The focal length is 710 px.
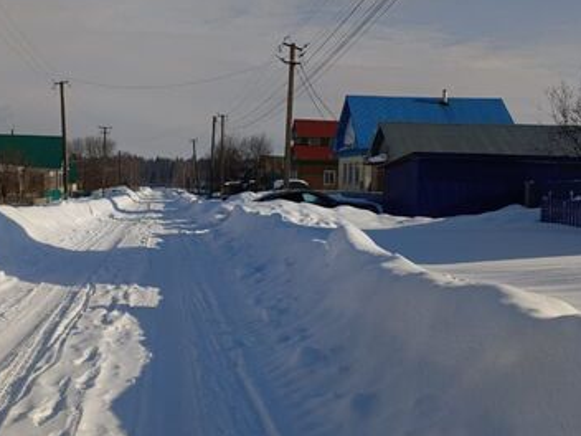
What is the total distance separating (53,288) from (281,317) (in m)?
4.43

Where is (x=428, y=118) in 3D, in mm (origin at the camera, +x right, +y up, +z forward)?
(10949, 8061, 57982)

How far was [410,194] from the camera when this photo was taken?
33894 millimetres

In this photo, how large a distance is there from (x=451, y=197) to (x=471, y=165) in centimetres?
169

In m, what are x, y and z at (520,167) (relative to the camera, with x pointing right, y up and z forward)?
(10.42, 2.34, 33.55)

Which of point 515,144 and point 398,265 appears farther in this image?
point 515,144

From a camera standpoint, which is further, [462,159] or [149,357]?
[462,159]

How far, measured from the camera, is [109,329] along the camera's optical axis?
835 cm

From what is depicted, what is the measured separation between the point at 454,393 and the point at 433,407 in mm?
175

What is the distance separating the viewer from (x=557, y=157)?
33.9 metres

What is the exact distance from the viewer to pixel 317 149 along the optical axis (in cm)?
7710

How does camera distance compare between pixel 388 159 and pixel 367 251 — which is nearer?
pixel 367 251

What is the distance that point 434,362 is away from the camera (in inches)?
212

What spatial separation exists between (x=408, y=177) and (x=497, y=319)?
96.9ft

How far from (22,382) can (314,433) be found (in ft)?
8.66

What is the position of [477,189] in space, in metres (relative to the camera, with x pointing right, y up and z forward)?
(8.38, 1.34, 33.05)

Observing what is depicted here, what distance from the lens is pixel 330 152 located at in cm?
7481

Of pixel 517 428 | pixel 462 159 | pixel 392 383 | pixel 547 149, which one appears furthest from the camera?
pixel 547 149

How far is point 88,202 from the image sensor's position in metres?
39.9

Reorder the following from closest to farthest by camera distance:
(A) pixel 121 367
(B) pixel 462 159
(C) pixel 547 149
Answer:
(A) pixel 121 367, (B) pixel 462 159, (C) pixel 547 149

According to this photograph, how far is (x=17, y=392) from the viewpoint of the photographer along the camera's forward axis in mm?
5789

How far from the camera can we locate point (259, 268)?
46.3 feet

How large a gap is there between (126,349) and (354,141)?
51502 millimetres
